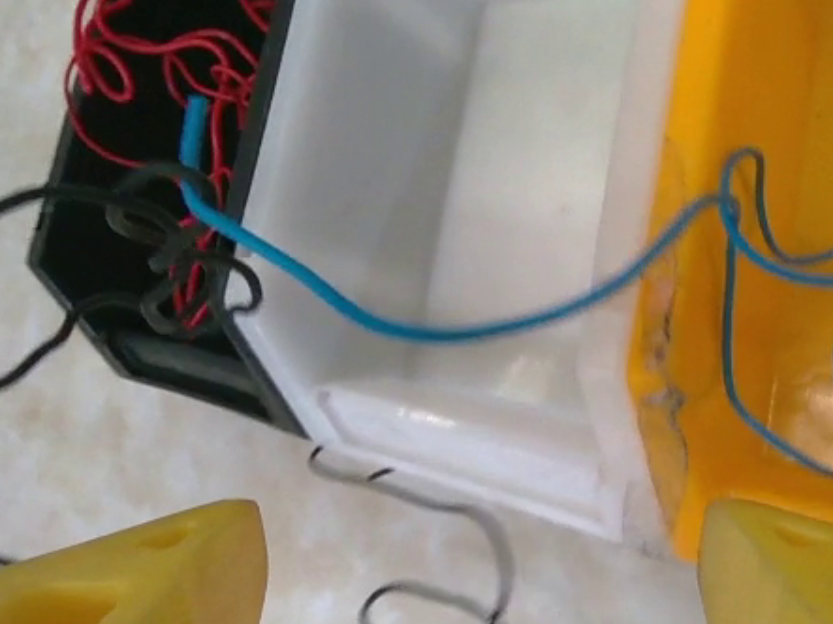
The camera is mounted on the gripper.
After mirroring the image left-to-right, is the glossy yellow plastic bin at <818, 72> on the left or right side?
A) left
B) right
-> A) left
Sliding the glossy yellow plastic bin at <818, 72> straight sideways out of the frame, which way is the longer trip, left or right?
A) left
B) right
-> A) left
